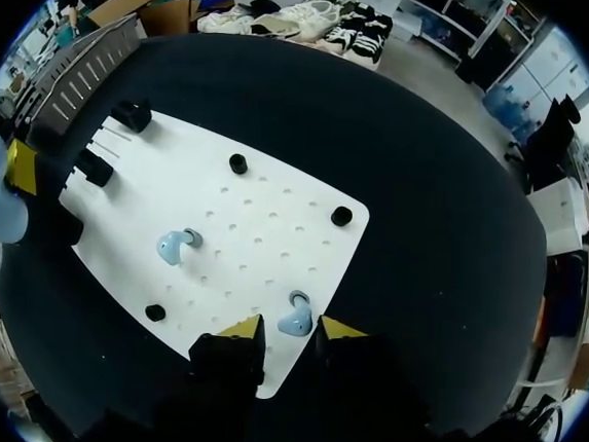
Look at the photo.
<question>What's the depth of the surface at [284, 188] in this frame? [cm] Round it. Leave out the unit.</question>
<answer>15</answer>
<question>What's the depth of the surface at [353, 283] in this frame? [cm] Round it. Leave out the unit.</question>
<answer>14</answer>
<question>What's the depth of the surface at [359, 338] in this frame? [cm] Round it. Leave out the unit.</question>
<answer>8</answer>
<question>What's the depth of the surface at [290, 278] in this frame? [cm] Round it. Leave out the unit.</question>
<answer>14</answer>
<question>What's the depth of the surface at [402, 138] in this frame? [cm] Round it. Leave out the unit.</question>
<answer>18</answer>
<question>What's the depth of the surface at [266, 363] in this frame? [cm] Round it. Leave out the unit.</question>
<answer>12</answer>
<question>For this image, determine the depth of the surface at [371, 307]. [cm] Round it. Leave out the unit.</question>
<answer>14</answer>
